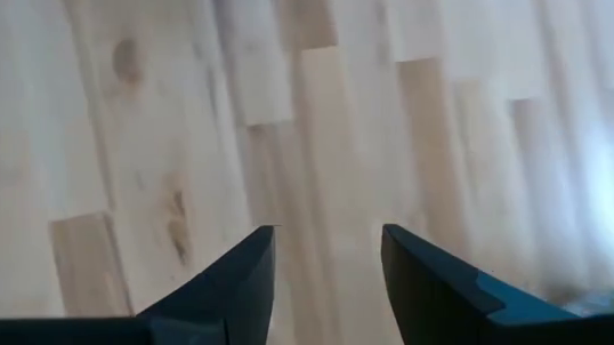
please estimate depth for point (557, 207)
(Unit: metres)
0.315 m
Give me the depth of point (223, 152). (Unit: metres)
0.263 m
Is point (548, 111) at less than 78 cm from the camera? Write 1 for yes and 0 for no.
1
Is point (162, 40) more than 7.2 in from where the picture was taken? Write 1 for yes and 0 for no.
1
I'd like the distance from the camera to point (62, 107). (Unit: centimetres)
24.4 cm
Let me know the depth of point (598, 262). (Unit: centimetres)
32.1 cm
